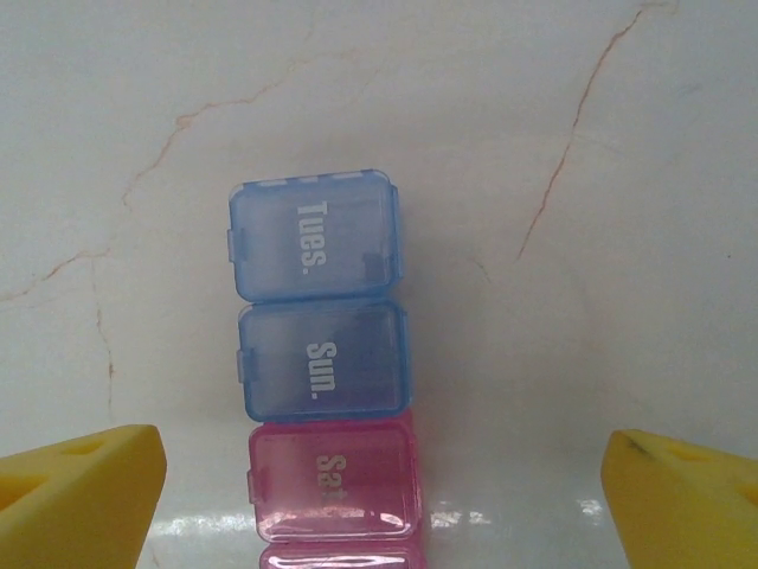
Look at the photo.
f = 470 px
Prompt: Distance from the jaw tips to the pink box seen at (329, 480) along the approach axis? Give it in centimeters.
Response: 0.6 cm

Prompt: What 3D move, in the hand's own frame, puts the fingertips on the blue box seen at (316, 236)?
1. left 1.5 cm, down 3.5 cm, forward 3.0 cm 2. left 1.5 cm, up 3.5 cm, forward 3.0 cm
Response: 2

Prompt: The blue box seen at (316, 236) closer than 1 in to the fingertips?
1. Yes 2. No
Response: 2

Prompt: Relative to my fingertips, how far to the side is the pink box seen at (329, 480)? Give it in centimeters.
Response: left 1.2 cm

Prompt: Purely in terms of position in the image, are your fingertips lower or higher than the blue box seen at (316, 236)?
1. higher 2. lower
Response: 2

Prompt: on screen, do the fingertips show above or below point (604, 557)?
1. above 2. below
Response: 1

